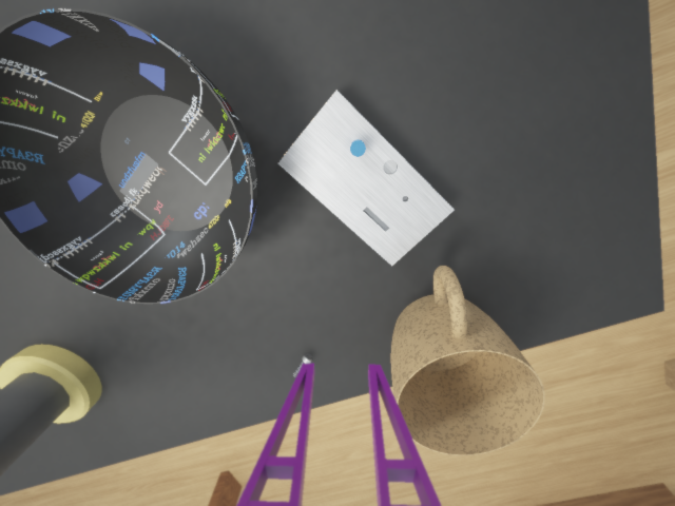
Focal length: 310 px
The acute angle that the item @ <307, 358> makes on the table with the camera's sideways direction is 60 deg.
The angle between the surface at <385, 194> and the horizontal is 0 deg.
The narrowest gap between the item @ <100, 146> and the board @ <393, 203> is 0.8 inches.
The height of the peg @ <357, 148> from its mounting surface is 0.6 inches.
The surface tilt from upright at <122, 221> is 47 deg.
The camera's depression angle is 67 deg.
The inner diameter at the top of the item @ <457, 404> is 3.7 inches.
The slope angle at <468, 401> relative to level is 85 deg.
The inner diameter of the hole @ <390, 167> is 0.4 inches.
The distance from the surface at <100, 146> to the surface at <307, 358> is 9.4 inches.
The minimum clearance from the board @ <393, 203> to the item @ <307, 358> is 4.9 inches.
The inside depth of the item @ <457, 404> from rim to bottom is 3.0 inches.
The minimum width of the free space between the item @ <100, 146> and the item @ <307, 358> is 4.9 inches.
